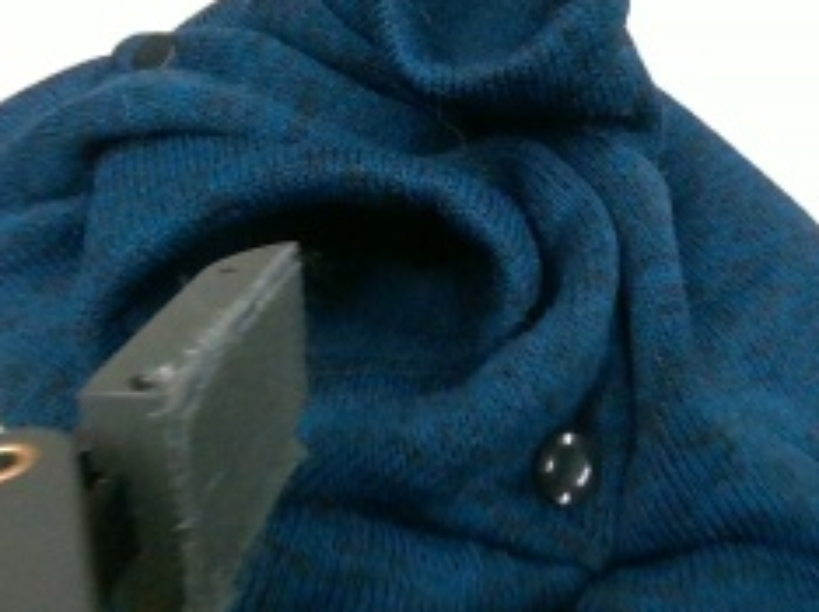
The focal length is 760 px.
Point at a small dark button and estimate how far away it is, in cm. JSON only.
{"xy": [565, 470], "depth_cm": 12.8}
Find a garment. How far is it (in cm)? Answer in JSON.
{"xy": [463, 281], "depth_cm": 14.8}
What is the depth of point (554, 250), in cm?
14.1
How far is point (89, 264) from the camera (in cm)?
13.7
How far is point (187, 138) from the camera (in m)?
0.153
